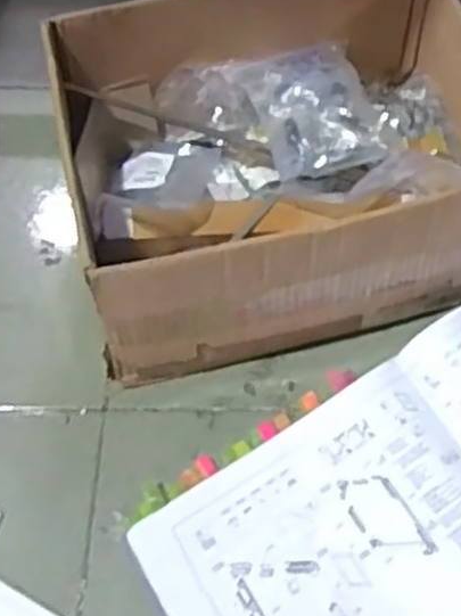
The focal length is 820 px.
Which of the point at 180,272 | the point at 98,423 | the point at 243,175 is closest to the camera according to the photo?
the point at 180,272

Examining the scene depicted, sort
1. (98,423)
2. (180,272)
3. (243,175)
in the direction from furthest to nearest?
1. (243,175)
2. (98,423)
3. (180,272)

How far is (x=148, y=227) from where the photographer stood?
0.736 m

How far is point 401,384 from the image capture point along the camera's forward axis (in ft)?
2.388

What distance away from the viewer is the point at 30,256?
81.3 centimetres

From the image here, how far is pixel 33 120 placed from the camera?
0.887 meters

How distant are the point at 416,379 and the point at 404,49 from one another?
372 millimetres

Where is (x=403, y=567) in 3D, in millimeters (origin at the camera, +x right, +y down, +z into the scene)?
(134, 194, 668)

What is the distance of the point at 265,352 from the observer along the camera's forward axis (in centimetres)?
76.5

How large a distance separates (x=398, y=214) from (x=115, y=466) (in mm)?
316

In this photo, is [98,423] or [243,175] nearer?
[98,423]

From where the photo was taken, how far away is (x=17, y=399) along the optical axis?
2.469ft

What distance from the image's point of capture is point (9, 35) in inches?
38.14

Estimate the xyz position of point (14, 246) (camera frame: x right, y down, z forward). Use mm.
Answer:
(-213, -63, 820)

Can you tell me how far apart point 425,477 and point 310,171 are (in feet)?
0.935

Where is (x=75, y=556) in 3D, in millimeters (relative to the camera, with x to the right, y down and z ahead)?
(-119, 187, 688)

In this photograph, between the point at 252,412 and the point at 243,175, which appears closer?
the point at 252,412

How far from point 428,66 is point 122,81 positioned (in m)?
0.324

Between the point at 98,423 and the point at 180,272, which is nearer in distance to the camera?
the point at 180,272

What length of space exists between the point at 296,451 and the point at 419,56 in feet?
1.430

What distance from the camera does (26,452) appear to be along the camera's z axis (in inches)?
28.66

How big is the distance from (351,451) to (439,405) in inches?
3.35

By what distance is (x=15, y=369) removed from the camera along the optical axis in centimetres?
76.1
